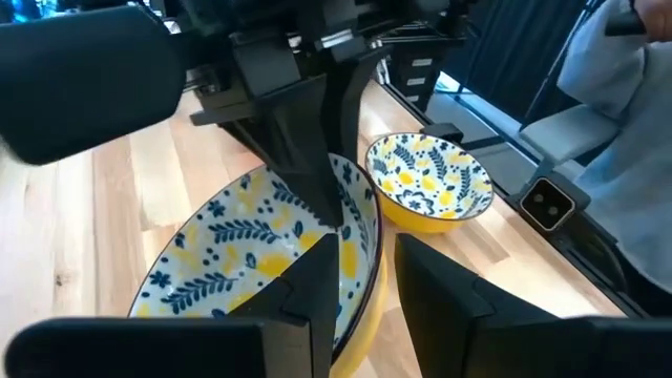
Query: How far must the end effector move forward until its tips are level with the bowl at (433, 182) (metres)?
Result: 0.248 metres
Query: Which way to the bowl at (433, 182) from the tool tip, left or right?
Result: right
